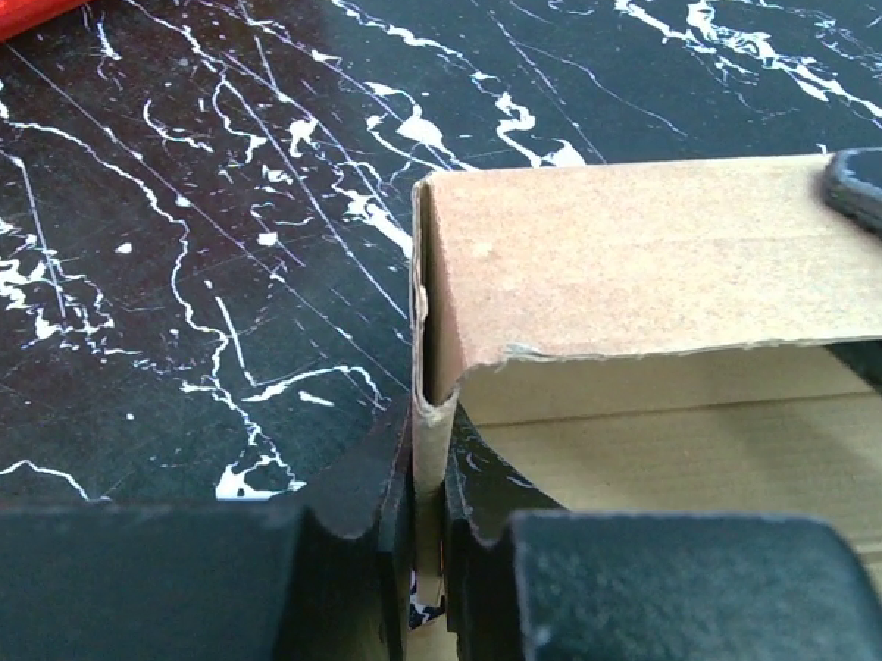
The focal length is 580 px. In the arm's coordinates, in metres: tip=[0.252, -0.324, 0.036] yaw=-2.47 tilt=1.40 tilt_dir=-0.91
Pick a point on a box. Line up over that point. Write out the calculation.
Box: at (626, 322)
Spot straight below the gripper: (427, 412)
Error right in the picture ≈ 0.023 m
Error up in the picture ≈ -0.017 m, after correcting for the viewing angle (in raw pixels, the point is above the landing spot)
Picture right, in the arm's axes = (cos(yaw), sin(yaw)) = (cos(-2.47), sin(-2.47)) = (-0.783, -0.622)
Picture up, in the arm's axes = (-sin(yaw), cos(yaw)) = (0.622, -0.783)
Move = error right × picture right + error up × picture up = 0.023 × (-0.783, -0.622) + (-0.017) × (0.622, -0.783) = (-0.029, -0.001) m
Goal = tip + move = (0.252, -0.324) + (-0.029, -0.001) = (0.223, -0.325) m
Distance to move = √((-0.029)² + (-0.001)²) = 0.029 m
Lined up already (within 0.02 m)? 0.029 ≥ 0.02, so no
